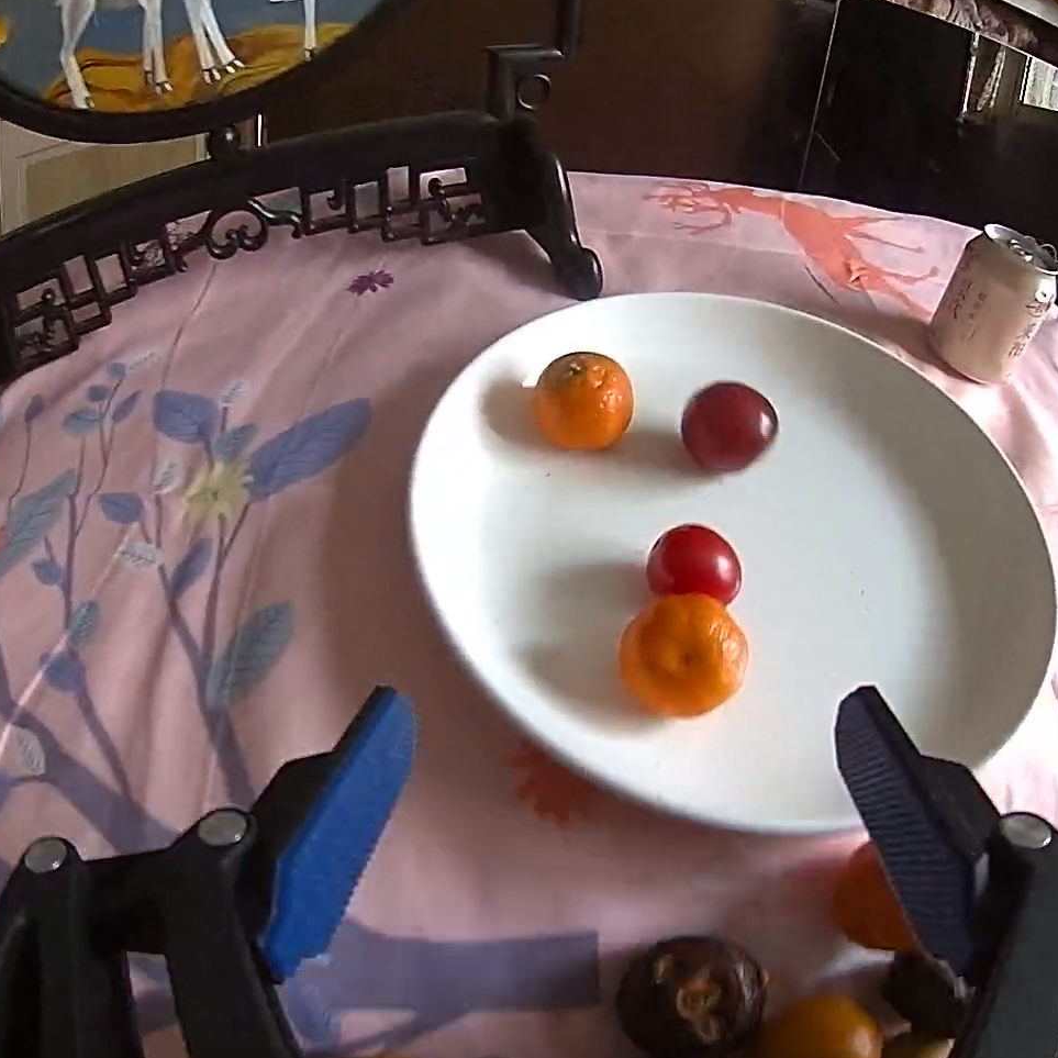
**Question:** To slide the small red tomato seen at (694, 563) to the nearest side edge of the photo, which way should it move, right or left?
**Answer:** Right.

**Question:** Would a gripper entering from the right border of the photo reach the dark red plum sooner than one entering from the left border?
**Answer:** Yes.

**Question:** A puck slides from the small red tomato seen at (694, 563) horizontally toward the right border of the image. Will it go over the image's central vertical line?
**Answer:** No.

**Question:** Of two statements, 'the dark red plum is left of the centre' and 'the dark red plum is right of the centre', which is false, the first or the second?
**Answer:** The first.

